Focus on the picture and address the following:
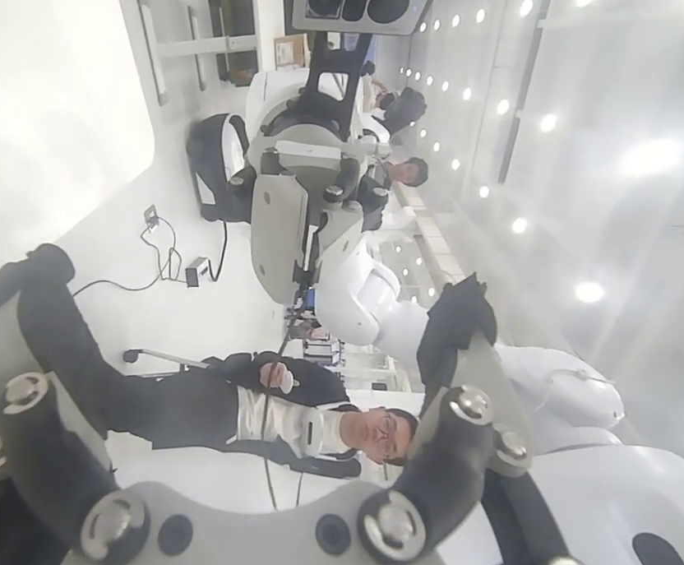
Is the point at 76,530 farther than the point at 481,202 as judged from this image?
No

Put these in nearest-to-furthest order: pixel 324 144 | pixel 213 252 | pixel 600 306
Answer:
pixel 324 144 < pixel 213 252 < pixel 600 306

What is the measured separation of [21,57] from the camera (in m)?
0.284

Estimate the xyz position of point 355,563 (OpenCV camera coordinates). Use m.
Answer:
(0.001, 0.042, 0.057)

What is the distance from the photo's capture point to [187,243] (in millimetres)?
2191

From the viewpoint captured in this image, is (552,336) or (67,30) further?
(552,336)

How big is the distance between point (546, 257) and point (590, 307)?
780mm

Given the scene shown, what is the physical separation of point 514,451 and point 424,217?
23.369 ft

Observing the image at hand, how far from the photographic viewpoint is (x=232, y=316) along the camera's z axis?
10.235 ft

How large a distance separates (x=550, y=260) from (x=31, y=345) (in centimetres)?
588.8

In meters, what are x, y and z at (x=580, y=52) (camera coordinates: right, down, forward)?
(2.594, -2.640, 4.814)

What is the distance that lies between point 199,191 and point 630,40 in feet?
15.267

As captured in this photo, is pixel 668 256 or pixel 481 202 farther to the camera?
pixel 481 202

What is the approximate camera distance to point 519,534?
0.076 meters

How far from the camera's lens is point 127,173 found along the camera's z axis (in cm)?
46.3

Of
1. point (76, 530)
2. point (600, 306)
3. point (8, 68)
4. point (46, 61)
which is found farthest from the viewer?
point (600, 306)

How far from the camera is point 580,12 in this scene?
4787 mm

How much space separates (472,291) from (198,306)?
2.507 metres

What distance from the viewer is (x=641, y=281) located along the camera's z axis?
4.454 m

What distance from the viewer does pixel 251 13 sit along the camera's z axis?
2388 millimetres

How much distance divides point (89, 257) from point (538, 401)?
1.471 metres

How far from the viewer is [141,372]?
1.668m

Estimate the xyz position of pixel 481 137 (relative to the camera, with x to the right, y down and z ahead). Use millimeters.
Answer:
(2104, -2341, 6462)
